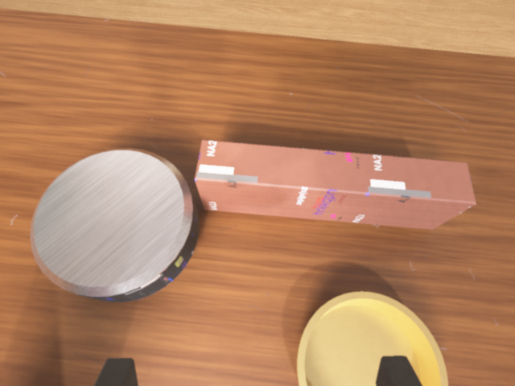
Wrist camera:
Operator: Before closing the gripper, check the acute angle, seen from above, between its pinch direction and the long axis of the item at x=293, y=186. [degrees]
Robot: 5 degrees
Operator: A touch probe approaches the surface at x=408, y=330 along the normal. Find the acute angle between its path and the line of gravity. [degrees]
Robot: 82 degrees
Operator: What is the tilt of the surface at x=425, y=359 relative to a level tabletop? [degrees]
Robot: 83 degrees
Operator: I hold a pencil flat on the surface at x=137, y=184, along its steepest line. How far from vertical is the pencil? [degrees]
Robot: 90 degrees
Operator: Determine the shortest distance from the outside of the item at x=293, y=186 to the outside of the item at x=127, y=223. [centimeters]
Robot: 0.4 cm
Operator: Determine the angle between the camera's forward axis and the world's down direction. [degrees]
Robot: 25 degrees
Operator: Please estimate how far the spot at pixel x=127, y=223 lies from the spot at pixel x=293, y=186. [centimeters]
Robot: 8.9 cm
